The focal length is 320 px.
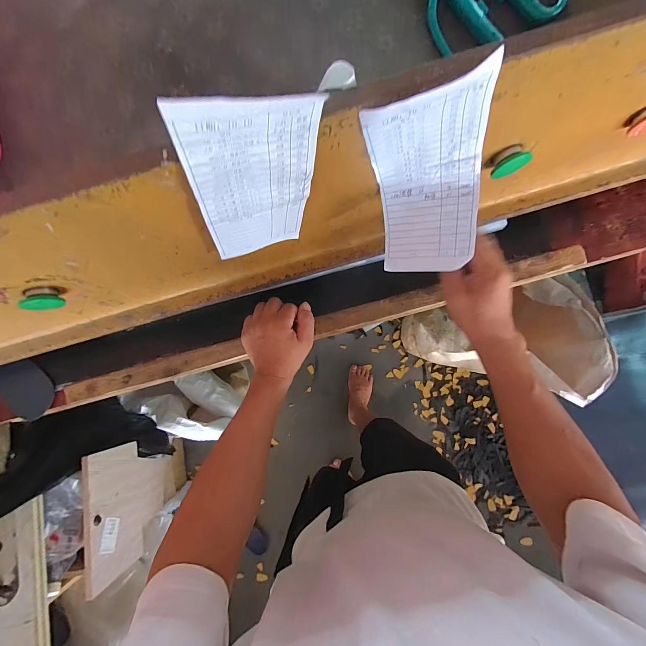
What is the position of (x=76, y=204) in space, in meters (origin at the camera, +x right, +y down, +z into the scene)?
(-0.181, -0.087, 0.236)

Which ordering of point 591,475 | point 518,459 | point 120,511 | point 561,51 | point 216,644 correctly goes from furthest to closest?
point 120,511
point 518,459
point 591,475
point 216,644
point 561,51

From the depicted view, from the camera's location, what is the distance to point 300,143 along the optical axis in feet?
0.76

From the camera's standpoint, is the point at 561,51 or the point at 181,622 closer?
the point at 561,51

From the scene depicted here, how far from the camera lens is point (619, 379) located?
1.17m

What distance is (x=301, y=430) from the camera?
138.3cm

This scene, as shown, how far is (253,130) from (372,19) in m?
0.14

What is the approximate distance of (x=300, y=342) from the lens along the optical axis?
18.64 inches

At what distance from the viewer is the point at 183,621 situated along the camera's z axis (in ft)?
0.85

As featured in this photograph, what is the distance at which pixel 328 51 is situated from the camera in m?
0.24

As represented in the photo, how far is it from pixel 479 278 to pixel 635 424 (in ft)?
4.15

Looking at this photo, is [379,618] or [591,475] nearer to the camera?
[379,618]

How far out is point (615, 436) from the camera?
3.834ft

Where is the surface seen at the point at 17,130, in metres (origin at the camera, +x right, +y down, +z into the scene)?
(-0.239, -0.151, 0.251)

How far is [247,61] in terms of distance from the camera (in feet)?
0.80

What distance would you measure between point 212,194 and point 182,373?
1.158 feet

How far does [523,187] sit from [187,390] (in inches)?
37.07

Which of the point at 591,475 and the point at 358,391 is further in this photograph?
the point at 358,391

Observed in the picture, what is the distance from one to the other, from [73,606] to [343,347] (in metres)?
1.21

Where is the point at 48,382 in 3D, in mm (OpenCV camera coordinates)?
(-477, 103, 558)

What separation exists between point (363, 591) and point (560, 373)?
0.79 metres

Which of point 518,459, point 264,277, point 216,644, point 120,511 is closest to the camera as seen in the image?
point 216,644

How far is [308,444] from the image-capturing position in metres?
1.36
